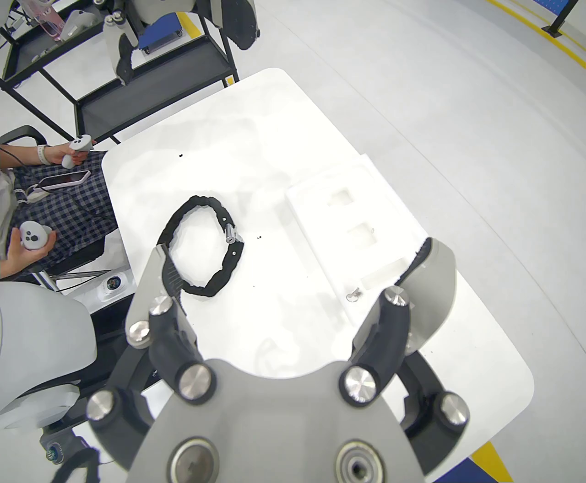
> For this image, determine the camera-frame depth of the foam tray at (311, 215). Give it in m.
Roughly 0.451 metres.
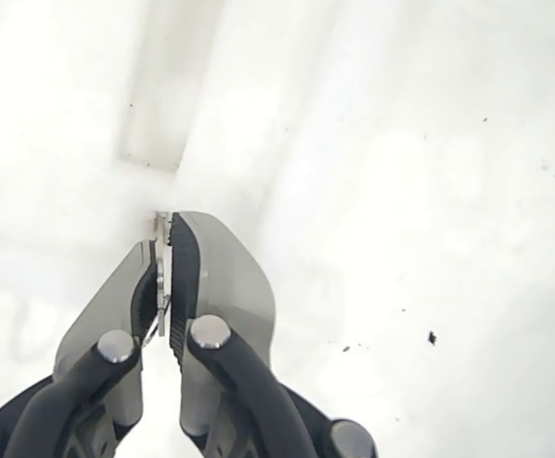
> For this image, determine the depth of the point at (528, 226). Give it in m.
Roughly 0.206 metres.
